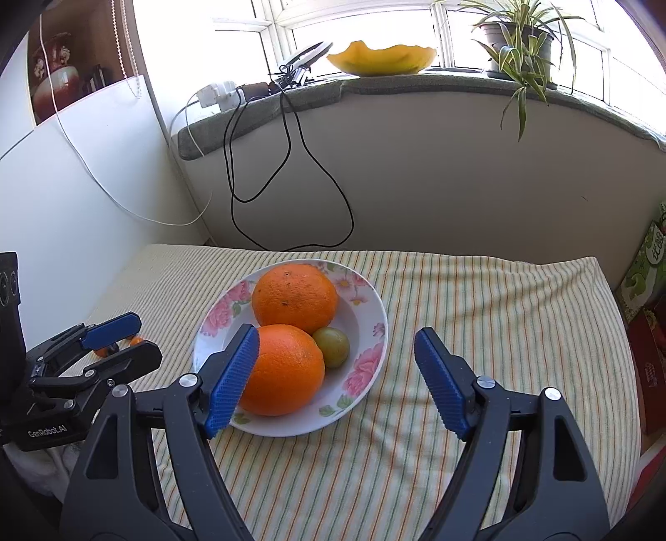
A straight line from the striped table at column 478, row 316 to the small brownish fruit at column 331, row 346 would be 13.7cm long.
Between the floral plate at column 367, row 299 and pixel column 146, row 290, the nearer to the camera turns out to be the floral plate at column 367, row 299.
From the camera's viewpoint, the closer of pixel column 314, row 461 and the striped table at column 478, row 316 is pixel column 314, row 461.
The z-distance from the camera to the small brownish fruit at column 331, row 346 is 18.6cm.
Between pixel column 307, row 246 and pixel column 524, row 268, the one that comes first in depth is pixel column 524, row 268.
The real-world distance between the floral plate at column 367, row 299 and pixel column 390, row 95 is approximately 30.7cm.
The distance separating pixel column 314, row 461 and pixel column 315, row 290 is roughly 13.4cm.
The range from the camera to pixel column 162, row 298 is 32.2cm.
